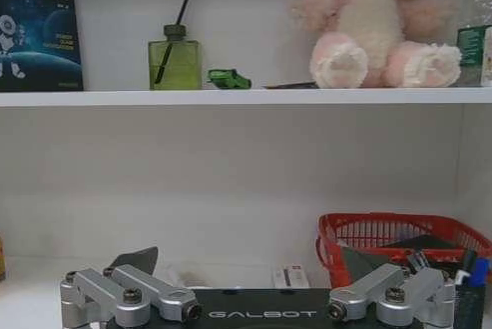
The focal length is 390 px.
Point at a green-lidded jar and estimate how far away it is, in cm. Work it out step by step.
Location: (175, 65)
Edges: (149, 57), (200, 57)
Apparent size = 200 - 149 = 51 px
Real size ≈ 9.3 cm
Distance from the camera = focal length · real size / apparent size = 390 · 9.3 / 51 = 71.1 cm
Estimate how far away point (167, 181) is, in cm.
78.1
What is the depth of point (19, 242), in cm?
84.2
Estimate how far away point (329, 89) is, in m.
0.48
